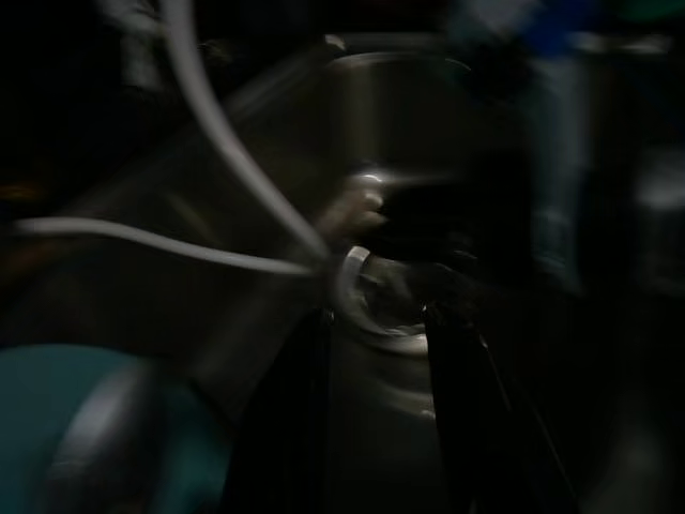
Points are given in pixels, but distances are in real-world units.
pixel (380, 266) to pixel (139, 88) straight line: 12 inches
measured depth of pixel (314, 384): 3 inches
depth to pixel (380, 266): 20 inches
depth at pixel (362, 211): 24 inches
